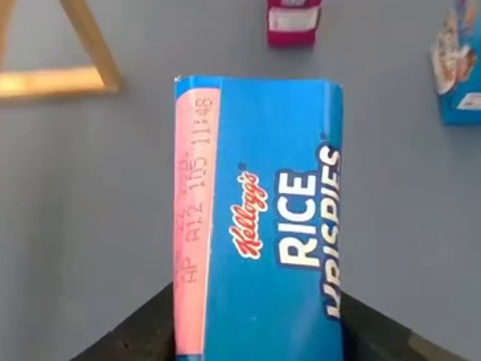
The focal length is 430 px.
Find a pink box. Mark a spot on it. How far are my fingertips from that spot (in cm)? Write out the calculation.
Where the fingertips would meet: pixel (249, 295), depth ≈ 11.0 cm
Pink box: pixel (301, 19), depth ≈ 32.1 cm
Ahead = object depth − fingertip depth = 32.1 − 11.0 = 21.1 cm
Right of the fingertips ≈ 5.9 cm
Down from the fingertips ≈ -17.1 cm
Total distance = √(ahead² + right² + down²) = √(21.1² + 5.9² + (-17.1)²) = 27.8 cm
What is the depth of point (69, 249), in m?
0.315
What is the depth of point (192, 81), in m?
0.088
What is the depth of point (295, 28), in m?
0.330
